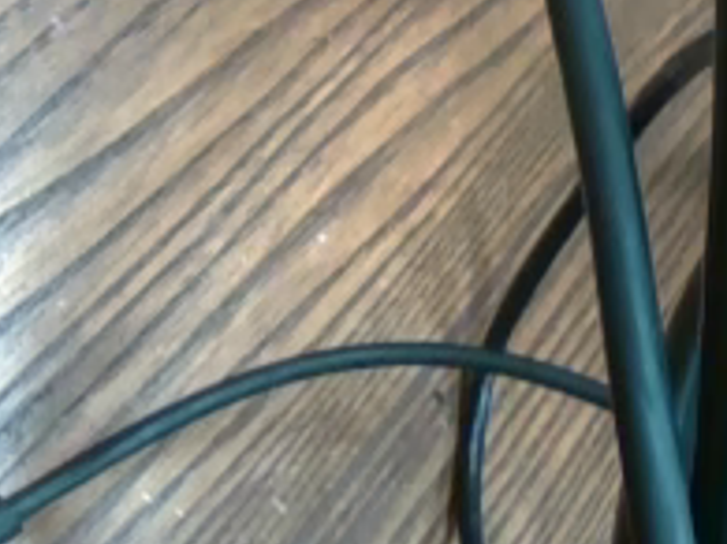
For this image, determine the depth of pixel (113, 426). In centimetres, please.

about 20.6 centimetres

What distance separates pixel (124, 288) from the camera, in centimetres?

about 21.3 centimetres

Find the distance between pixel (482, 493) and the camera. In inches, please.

about 9.2 inches

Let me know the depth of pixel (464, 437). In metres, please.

about 0.232 metres

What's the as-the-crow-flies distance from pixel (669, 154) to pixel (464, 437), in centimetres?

about 9.3 centimetres

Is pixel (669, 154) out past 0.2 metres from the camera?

yes

